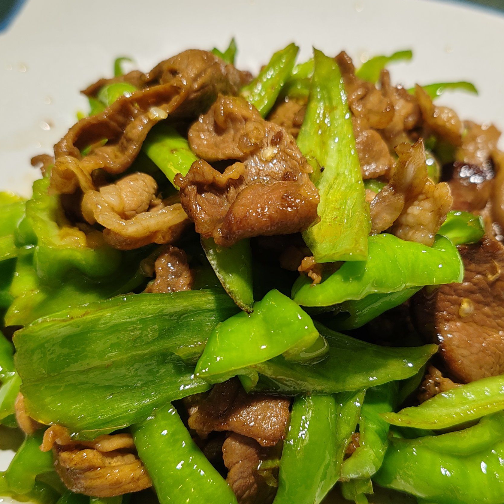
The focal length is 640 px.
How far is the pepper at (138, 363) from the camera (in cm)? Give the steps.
Edges: (16, 370), (236, 309)
Real span ≈ 5.5 cm
Span in pixels = sqrt((236 - 16)^2 + (370 - 309)^2) = 228 px
Depth = focal length * real span / span in pixels = 640 * 5.5 / 228 = 15.4 cm
